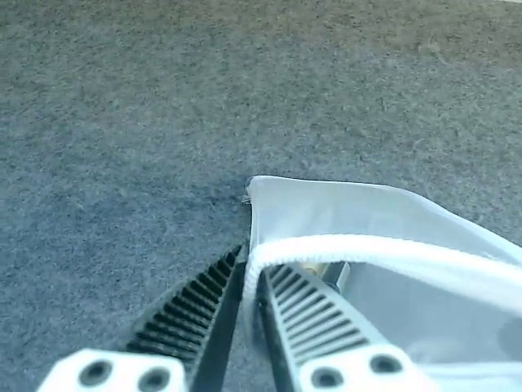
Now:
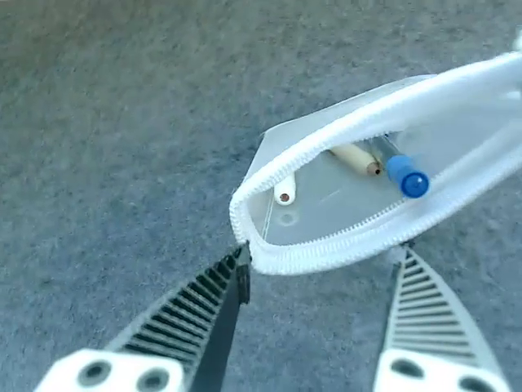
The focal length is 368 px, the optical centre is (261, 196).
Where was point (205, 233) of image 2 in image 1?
[148, 269]
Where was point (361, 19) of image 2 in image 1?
[381, 119]
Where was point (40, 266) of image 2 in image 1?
out of view
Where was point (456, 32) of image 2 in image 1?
[462, 168]
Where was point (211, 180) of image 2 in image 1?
[178, 214]
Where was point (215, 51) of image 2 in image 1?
[232, 87]
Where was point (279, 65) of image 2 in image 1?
[290, 128]
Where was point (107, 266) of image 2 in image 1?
[19, 265]
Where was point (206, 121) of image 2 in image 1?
[197, 151]
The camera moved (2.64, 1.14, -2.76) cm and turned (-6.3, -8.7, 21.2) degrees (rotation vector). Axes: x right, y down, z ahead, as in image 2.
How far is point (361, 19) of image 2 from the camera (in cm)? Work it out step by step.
Same point in image 1: (381, 119)
Lens distortion: small
Without the rotation = (381, 119) rotated by (6.3, 8.7, -21.2) degrees = (403, 17)
Parallax in x = 403 − 361 = 42 px
Pixels from centre = 403 − 261 = 142 px
Depth = (focal length × move right − pixels from centre × move ahead) ÷ parallax = (368 × 2.64 − 142 × (-2.76)) ÷ 42 = (971.52 − (-391.92)) ÷ 42 = 1363.44 ÷ 42 = 32.5 cm
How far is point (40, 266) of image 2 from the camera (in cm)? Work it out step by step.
Same point in image 1: out of view, so can't triangulate
Depth ≈ 35.1 cm
